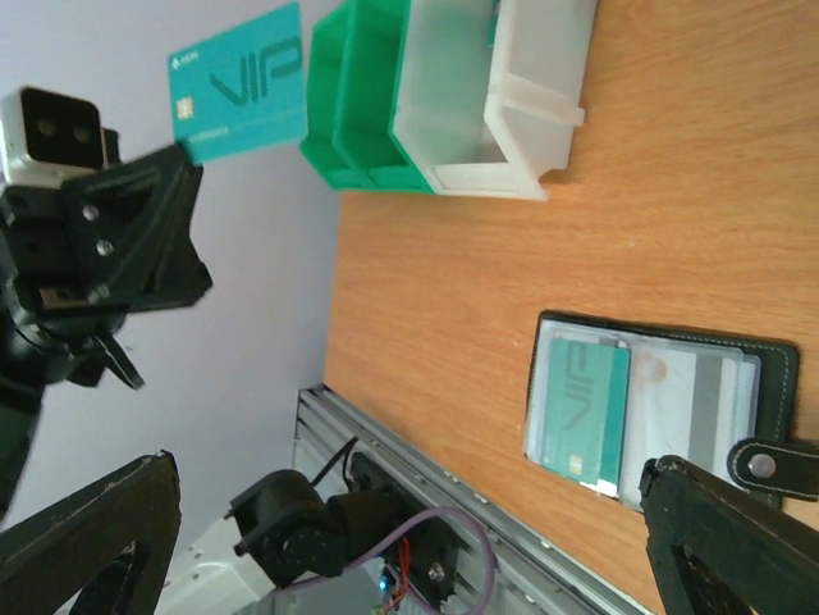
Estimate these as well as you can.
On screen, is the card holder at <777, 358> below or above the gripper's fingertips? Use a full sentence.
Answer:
In the image, the card holder at <777, 358> is above the gripper's fingertips.
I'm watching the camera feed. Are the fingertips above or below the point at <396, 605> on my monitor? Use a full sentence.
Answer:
In the picture, the fingertips are above the point at <396, 605>.
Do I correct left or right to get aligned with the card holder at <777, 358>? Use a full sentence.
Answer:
To grasp the card holder at <777, 358>, the jaws have to slide right.
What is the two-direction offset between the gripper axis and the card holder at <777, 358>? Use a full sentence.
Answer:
Aligning the claw with the card holder at <777, 358> in the gripper's own frame takes 0.164 m to the right and 0.047 m down.
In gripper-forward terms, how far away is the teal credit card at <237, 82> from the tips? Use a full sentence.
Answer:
Along the tool axis, the teal credit card at <237, 82> sits beyond the tool tip by 0.162 m.
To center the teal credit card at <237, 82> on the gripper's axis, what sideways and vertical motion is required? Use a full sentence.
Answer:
The sideways and vertical offset from the gripper's axis to the teal credit card at <237, 82> is 0.074 m to the left and 0.064 m up.
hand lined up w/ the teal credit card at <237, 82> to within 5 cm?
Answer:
no
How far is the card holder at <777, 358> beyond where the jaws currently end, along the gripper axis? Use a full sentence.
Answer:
The approach depth from the fingertips to the card holder at <777, 358> is about 0.120 m.
